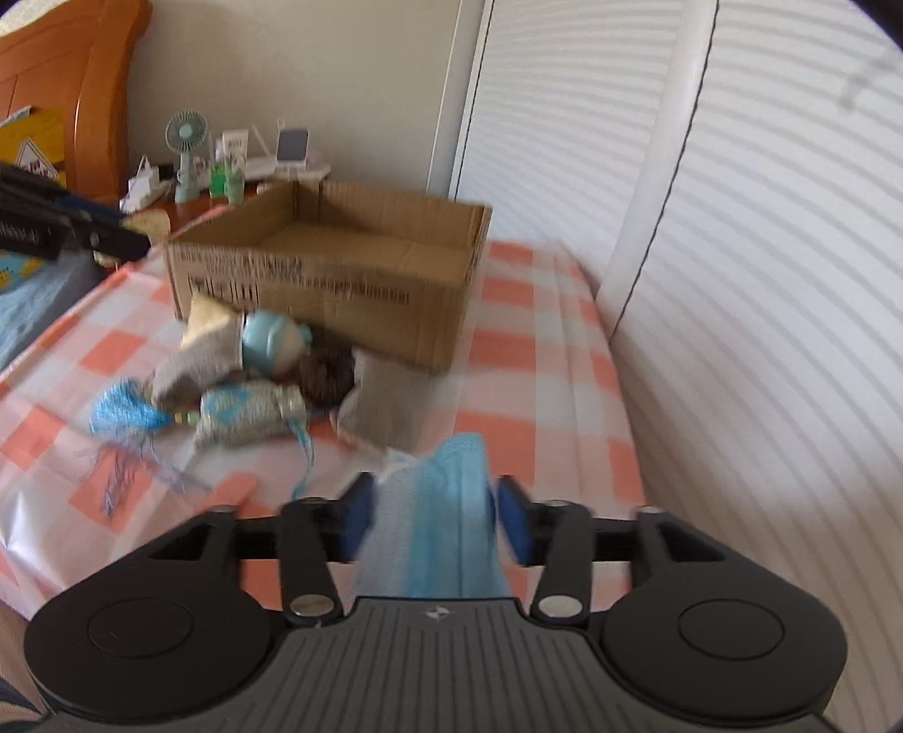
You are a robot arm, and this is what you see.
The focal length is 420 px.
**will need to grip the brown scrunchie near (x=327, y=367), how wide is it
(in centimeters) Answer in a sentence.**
Side to side, the width of the brown scrunchie near (x=327, y=367) is about 4.0 cm.

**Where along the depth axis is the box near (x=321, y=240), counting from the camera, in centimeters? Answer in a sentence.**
The distance from the camera to the box near (x=321, y=240) is 46.0 cm.

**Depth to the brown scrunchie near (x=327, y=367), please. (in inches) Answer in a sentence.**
From the viewpoint of this photo, the brown scrunchie near (x=327, y=367) is 11.2 in away.

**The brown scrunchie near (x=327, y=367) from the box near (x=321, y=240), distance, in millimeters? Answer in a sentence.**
In the real scene, the brown scrunchie near (x=327, y=367) and the box near (x=321, y=240) are separated by 244 mm, point to point.

